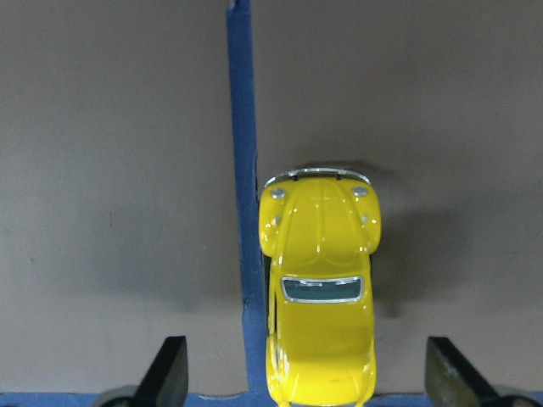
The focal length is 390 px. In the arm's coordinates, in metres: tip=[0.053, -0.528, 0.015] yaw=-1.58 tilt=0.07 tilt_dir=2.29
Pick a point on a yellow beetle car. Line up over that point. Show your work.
Yellow beetle car: pixel (319, 222)
Where the gripper would land: (304, 345)
Offset right in the picture: about 0.006 m
Offset up in the picture: about 0.052 m
Picture right, in the arm's axes = (cos(yaw), sin(yaw)) = (cos(-1.58), sin(-1.58)) = (-0.009, -1.000)
Picture up, in the arm's axes = (-sin(yaw), cos(yaw)) = (1.000, -0.009)
Move = offset right * picture right + offset up * picture up = 0.006 * (-0.009, -1.000) + 0.052 * (1.000, -0.009) = (0.052, -0.006) m
Goal = tip + move = (0.053, -0.528) + (0.052, -0.006) = (0.105, -0.534) m
Distance to move = sqrt(0.052^2 + (-0.006)^2) = 0.052 m
Lined up before the move (within 0.02 m)? 0.052 >= 0.02, so no
